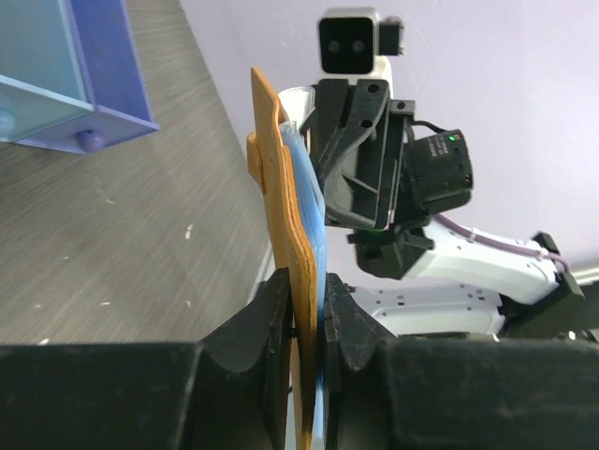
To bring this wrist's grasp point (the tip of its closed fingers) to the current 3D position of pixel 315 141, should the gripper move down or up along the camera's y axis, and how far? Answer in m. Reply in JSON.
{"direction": "up", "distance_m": 0.070}

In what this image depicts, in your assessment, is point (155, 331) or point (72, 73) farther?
point (155, 331)

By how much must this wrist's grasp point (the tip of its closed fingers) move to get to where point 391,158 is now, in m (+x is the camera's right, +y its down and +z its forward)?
(0.063, -0.064, 0.130)

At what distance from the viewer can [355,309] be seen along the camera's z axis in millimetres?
100

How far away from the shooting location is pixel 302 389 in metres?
0.116

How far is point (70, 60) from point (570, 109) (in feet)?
2.463

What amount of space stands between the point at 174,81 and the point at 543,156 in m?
0.645

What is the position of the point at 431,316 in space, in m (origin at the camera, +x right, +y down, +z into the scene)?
(0.168, 0.116, 0.506)

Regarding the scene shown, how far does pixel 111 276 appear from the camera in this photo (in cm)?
35.6

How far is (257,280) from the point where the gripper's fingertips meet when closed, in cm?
52.0

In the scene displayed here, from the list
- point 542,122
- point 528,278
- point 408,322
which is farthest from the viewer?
point 542,122

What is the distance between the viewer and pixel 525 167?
0.739 meters

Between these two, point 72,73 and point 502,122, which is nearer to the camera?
point 72,73

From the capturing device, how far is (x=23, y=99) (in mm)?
237

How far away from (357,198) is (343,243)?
0.599 m

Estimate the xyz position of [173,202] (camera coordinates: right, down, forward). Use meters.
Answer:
(-0.148, -0.027, 0.481)

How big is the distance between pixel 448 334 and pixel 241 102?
50.8cm

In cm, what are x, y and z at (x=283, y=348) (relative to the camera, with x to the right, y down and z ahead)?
(-0.4, 2.8, 9.3)

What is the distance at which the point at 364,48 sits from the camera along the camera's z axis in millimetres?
292

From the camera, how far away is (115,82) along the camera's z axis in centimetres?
34.9

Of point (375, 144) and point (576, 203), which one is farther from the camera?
point (576, 203)

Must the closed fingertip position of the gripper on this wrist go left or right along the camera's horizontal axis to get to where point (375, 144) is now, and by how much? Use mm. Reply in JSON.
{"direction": "right", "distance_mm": 50}

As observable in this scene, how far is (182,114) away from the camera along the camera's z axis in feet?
1.824

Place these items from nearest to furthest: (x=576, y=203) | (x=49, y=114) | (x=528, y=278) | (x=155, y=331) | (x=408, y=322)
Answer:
(x=49, y=114) → (x=155, y=331) → (x=528, y=278) → (x=408, y=322) → (x=576, y=203)

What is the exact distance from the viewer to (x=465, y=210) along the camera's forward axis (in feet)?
2.584

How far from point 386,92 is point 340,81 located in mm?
34

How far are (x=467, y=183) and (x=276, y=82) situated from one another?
1.491 ft
